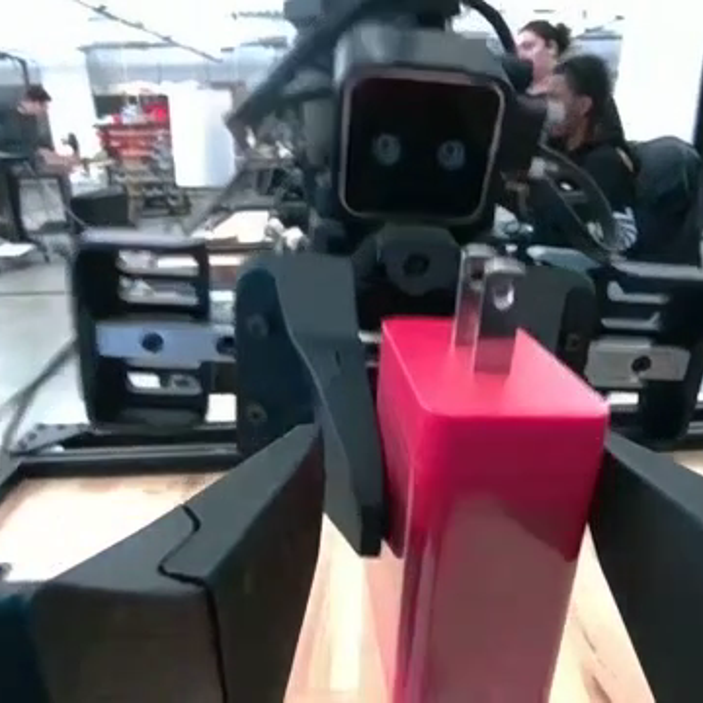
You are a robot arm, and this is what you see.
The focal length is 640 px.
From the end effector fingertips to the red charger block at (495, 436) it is 24 millimeters.
